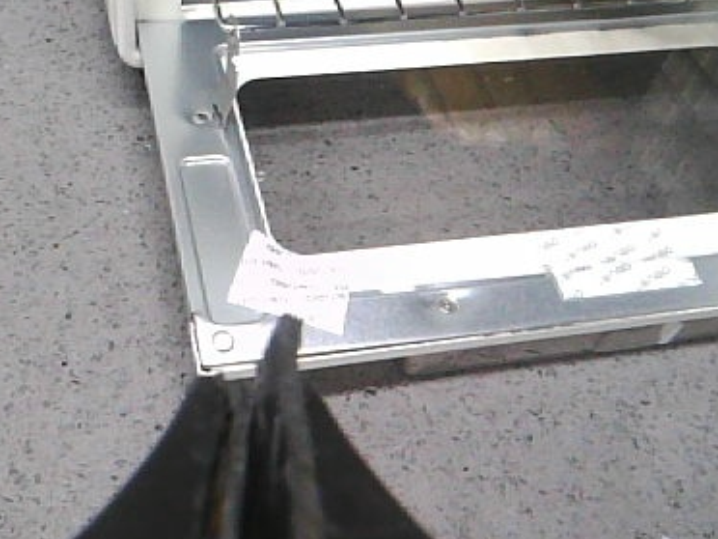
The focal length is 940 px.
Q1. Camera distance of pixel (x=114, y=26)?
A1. 363 millimeters

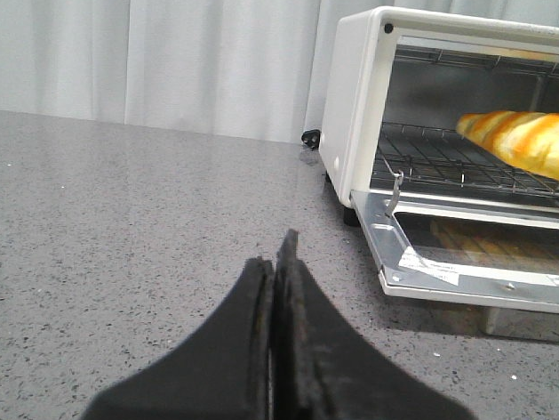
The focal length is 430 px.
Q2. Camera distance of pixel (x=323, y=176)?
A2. 604 millimeters

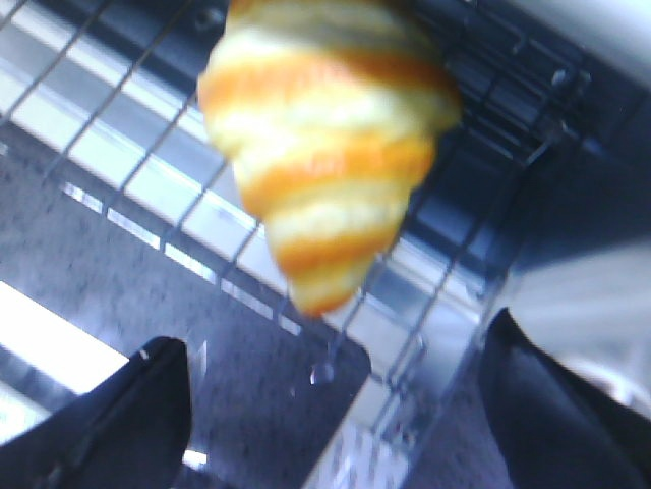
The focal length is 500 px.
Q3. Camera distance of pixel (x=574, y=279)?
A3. 169 millimeters

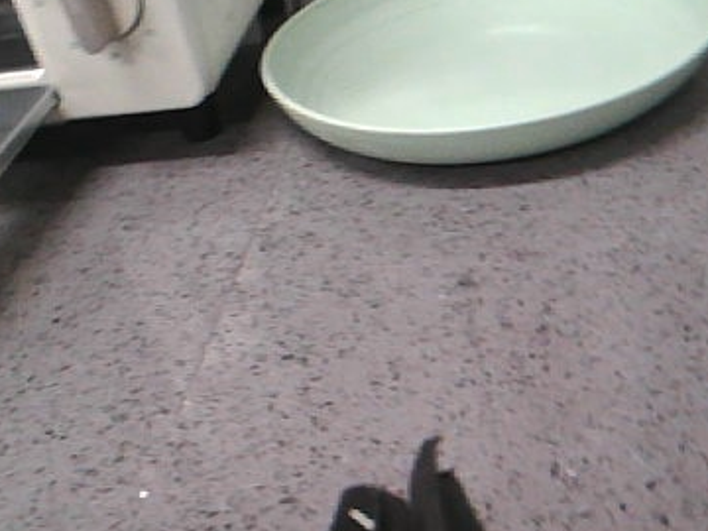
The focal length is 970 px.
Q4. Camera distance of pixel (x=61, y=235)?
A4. 395 millimeters

